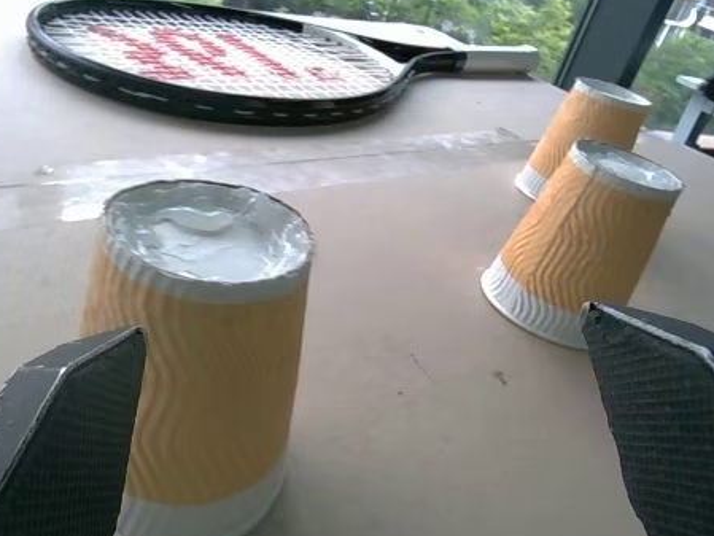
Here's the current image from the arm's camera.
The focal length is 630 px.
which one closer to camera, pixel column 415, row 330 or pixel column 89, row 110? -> pixel column 415, row 330
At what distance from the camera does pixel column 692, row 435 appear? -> 7.8 cm
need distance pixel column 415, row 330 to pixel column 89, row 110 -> 26.9 cm
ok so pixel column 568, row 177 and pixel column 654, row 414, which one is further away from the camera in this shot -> pixel column 568, row 177
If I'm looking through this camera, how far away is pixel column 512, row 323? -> 32.2 cm
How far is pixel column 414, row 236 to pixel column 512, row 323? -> 8.3 cm
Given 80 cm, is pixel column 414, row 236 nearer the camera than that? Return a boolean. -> true
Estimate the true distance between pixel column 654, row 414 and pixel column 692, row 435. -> 0.8 cm
